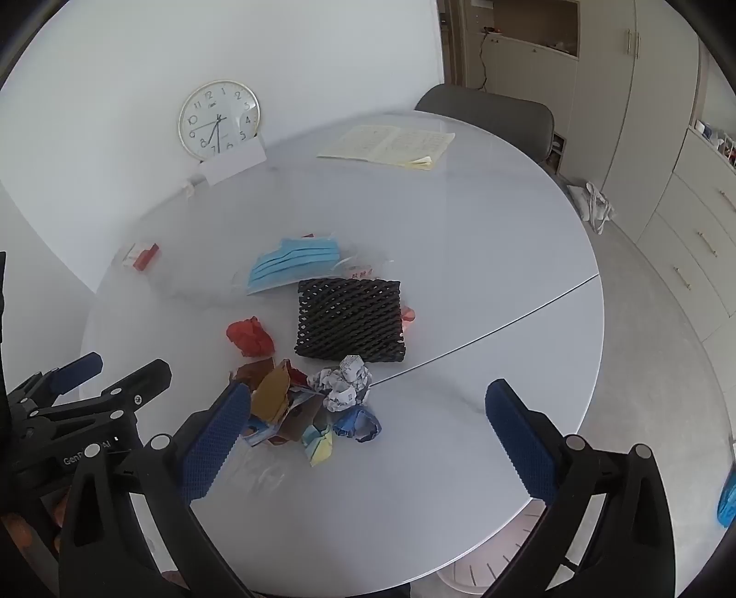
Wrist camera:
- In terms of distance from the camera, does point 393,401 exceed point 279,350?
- No
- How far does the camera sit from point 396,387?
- Around 0.323 m
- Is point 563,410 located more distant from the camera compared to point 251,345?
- No
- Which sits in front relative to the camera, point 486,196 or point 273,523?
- Point 273,523
